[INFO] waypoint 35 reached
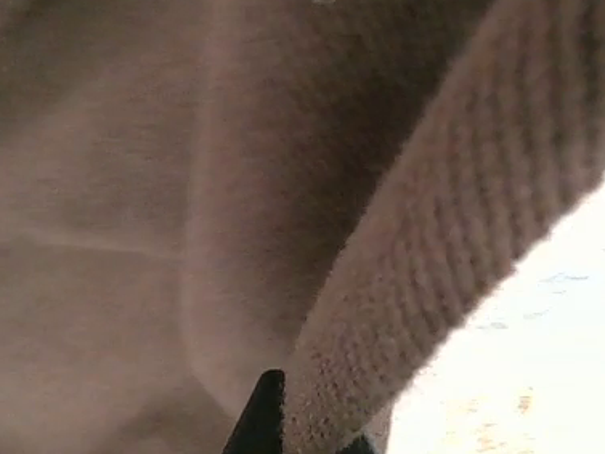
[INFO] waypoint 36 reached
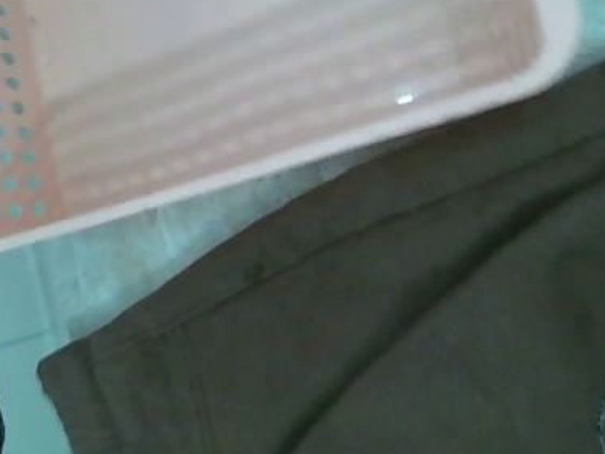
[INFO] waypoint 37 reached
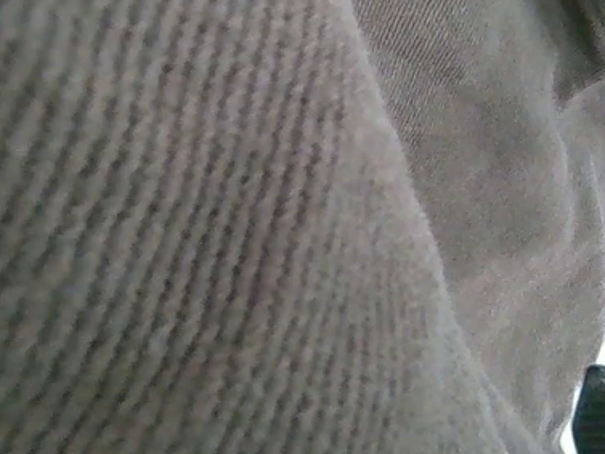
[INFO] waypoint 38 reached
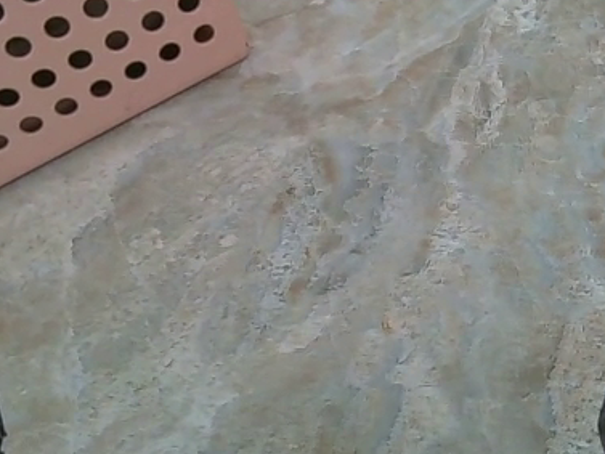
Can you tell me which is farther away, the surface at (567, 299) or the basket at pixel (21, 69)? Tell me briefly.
The basket at pixel (21, 69), it's more distant.
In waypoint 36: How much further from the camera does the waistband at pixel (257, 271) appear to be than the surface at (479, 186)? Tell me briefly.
49 millimeters behind.
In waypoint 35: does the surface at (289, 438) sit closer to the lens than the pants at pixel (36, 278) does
yes
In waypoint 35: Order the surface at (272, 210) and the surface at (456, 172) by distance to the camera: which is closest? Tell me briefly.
The surface at (456, 172) sits closer.
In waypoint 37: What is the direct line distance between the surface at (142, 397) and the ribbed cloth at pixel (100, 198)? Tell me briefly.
It comes to 22 millimeters.
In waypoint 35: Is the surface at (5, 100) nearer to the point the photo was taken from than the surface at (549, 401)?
yes
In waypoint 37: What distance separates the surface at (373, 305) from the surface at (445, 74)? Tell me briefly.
140 millimeters or so.
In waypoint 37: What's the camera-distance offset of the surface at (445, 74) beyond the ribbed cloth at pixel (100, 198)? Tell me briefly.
139 millimeters more distance.
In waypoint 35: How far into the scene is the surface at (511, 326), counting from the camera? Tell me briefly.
Maybe 158 millimeters.
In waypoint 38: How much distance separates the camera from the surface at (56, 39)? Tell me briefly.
212 millimeters from the camera.
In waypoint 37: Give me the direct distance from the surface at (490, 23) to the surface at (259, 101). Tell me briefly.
~168 millimeters
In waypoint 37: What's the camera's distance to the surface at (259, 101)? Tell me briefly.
70 millimeters.
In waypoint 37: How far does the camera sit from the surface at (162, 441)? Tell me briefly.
68 millimeters.
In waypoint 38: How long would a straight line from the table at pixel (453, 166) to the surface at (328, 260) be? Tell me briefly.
It comes to 50 millimeters.
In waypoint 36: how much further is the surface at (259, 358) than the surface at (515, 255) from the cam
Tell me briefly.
Close to 65 millimeters.
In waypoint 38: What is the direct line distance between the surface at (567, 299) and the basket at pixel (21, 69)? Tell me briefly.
roughly 189 millimeters
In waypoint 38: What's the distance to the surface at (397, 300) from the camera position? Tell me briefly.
Maybe 181 millimeters.
